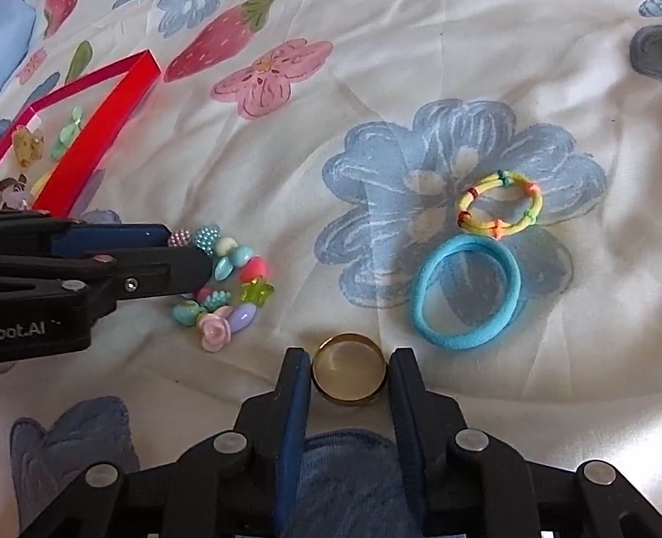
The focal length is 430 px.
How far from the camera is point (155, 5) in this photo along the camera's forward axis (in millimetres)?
415

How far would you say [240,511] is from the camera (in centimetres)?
6.7

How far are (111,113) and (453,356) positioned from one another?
0.316 meters

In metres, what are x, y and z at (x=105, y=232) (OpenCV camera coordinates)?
(-0.101, -0.016, 0.172)

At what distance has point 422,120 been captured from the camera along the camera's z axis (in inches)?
7.08

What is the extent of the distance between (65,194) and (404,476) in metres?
0.284

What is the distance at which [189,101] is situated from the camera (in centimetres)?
28.1

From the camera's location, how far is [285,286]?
15.5cm

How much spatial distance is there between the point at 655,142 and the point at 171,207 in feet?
0.752

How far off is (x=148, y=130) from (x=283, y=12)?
143mm

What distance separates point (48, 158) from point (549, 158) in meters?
0.412

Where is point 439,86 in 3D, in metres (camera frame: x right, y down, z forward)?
(0.052, -0.087, 0.188)

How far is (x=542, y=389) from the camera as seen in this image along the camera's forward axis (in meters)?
0.104

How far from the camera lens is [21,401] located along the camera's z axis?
145 mm

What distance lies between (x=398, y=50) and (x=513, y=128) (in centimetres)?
9.2

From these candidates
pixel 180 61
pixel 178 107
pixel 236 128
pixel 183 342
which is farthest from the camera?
pixel 180 61

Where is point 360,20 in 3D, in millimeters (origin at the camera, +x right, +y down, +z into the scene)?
(19, -163, 248)

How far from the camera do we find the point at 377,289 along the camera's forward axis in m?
0.144

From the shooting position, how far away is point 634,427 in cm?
8.0

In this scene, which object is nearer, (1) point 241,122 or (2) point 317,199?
(2) point 317,199

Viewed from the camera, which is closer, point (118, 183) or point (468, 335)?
point (468, 335)

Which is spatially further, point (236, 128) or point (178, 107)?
point (178, 107)

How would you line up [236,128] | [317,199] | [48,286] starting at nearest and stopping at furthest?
[48,286], [317,199], [236,128]
